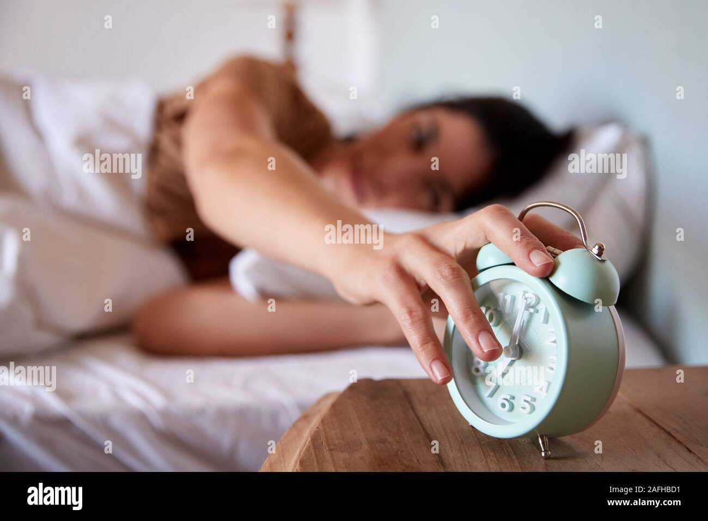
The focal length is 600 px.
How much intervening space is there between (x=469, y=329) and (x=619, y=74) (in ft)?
2.63

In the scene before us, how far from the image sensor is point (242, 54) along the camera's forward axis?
1.31 m

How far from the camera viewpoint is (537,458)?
0.42 meters

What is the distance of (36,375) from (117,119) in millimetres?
596

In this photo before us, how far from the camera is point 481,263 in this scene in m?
0.45

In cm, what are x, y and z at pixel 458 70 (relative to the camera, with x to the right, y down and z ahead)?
(33, -60, 189)

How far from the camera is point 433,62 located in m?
2.14

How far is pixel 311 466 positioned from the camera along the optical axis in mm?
392

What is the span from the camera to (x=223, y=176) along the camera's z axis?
0.74 metres

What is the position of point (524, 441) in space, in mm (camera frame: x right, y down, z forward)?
(127, 134, 447)

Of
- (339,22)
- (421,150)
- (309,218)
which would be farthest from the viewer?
(339,22)

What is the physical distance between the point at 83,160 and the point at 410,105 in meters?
0.90

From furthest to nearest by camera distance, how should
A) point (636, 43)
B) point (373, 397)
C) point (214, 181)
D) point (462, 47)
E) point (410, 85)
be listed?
point (410, 85)
point (462, 47)
point (636, 43)
point (214, 181)
point (373, 397)

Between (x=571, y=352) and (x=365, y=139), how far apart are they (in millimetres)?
1073

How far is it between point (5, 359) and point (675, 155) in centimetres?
100

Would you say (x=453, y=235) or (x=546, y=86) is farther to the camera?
(x=546, y=86)

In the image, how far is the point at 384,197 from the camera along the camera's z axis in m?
1.28

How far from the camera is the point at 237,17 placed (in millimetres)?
3420

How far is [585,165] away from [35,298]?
944 mm

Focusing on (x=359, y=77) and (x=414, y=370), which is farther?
(x=359, y=77)

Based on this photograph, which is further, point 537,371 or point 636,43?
point 636,43

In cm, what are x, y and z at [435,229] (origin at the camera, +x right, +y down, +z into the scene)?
(7, -3, 49)

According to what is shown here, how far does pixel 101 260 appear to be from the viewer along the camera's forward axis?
1.01 metres
